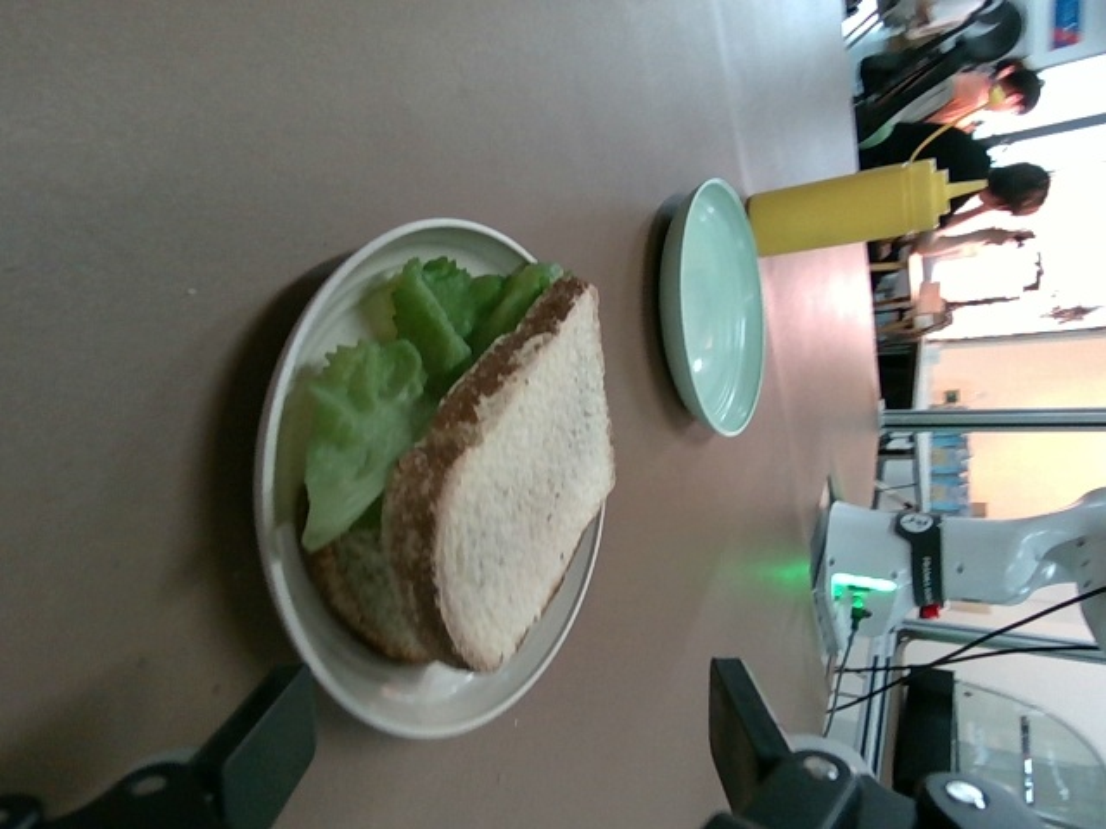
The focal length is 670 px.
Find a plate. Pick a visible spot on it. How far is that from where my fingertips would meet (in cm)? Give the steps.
Where the fingertips would meet: at (516, 674), depth ≈ 16.4 cm
Plate: at (712, 303), depth ≈ 57.0 cm
Ahead = object depth − fingertip depth = 57.0 − 16.4 = 40.6 cm
Right of the fingertips ≈ 14.2 cm
Down from the fingertips ≈ -16.3 cm
Straight-line distance = √(ahead² + right² + down²) = √(40.6² + 14.2² + (-16.3)²) = 46.0 cm
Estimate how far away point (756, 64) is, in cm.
73.7
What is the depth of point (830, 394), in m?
1.049
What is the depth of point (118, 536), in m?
0.180
